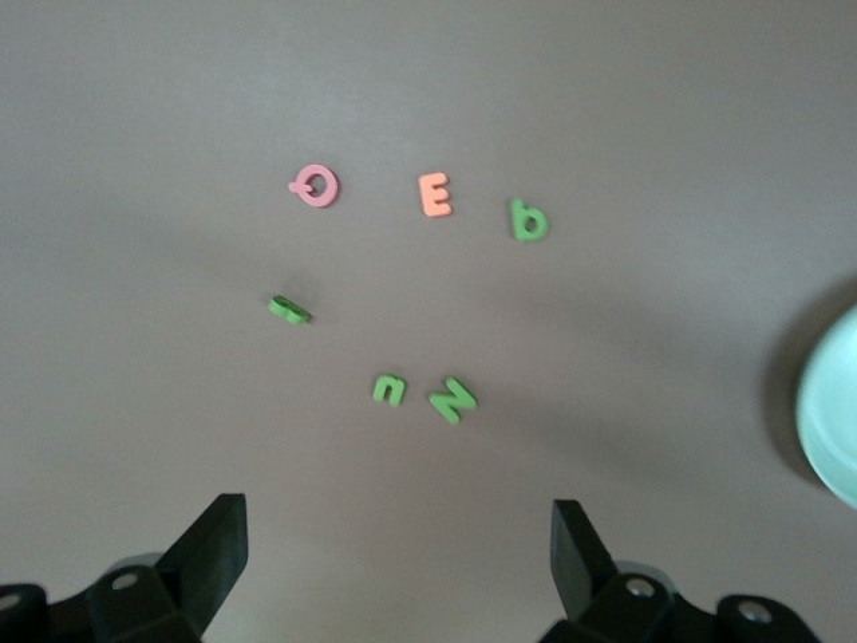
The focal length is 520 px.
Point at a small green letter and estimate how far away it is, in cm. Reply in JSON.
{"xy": [530, 227], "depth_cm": 41.2}
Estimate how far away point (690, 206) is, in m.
0.398
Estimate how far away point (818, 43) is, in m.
0.366
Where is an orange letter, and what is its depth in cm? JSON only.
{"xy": [435, 206], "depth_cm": 40.7}
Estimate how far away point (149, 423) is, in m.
0.482
